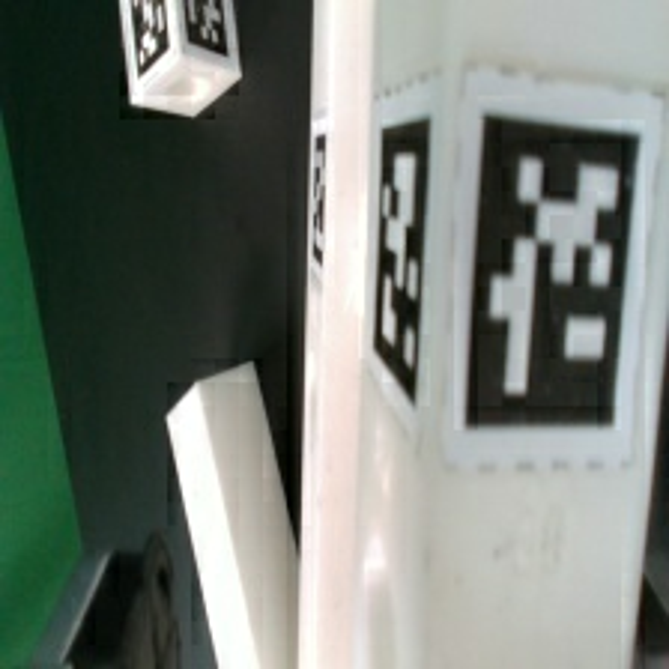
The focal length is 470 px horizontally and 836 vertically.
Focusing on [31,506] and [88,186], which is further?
[31,506]

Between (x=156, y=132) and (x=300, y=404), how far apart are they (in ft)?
0.346

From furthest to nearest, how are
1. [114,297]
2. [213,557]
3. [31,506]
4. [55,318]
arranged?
[31,506] → [55,318] → [114,297] → [213,557]

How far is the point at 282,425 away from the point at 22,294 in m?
0.518

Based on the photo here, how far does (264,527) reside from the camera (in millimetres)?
180

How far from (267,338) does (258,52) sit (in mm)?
64

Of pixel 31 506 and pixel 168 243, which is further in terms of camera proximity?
pixel 31 506

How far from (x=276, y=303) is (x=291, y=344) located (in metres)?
0.012

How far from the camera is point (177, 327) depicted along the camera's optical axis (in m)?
0.224

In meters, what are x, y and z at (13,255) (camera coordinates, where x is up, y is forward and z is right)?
(0.049, 0.559, -0.386)

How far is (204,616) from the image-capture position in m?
0.227

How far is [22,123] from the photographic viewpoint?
29.7 cm

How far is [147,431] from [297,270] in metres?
0.110

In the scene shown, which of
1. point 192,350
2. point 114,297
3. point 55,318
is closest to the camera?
point 192,350

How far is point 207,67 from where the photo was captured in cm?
17.8

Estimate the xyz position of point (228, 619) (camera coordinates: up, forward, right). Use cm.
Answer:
(-5.8, 16.9, -4.0)

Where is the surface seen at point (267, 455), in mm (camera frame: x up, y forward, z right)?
(-29, 190, -29)

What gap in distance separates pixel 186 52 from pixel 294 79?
3.9 cm

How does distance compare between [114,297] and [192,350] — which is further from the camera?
[114,297]

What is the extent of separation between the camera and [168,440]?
0.234m

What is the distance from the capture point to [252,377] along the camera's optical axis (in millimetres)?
192

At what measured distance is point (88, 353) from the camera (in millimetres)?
271

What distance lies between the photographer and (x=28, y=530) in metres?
0.546
